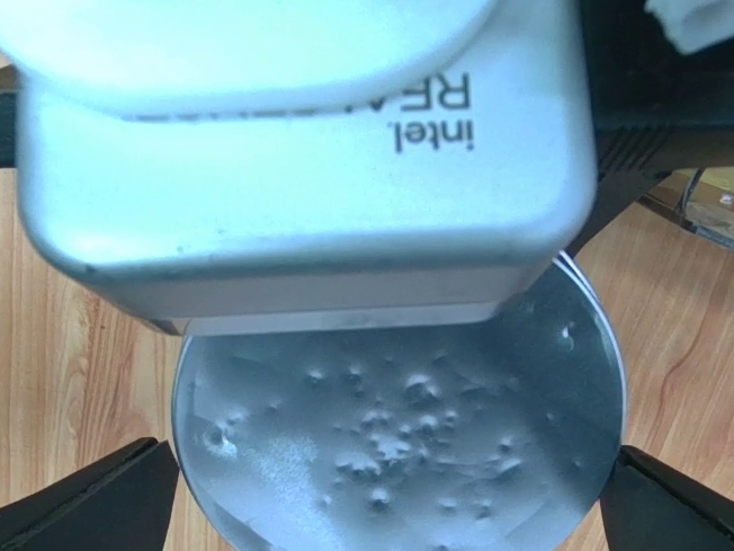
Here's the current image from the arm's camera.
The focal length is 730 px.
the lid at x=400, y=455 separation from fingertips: 1.8cm.
